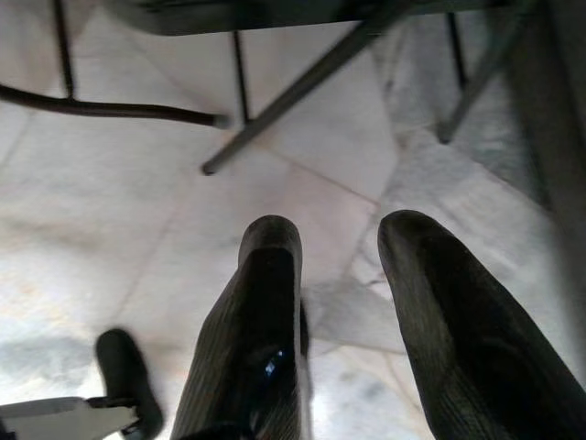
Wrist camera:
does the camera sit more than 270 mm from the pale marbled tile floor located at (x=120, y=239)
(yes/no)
Yes.
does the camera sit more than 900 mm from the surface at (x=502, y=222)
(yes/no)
No.
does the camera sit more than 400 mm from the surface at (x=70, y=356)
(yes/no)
Yes.
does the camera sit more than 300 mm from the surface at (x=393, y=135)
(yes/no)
Yes.
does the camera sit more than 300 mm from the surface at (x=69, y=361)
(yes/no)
Yes.
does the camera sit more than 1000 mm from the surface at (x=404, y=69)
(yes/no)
No.
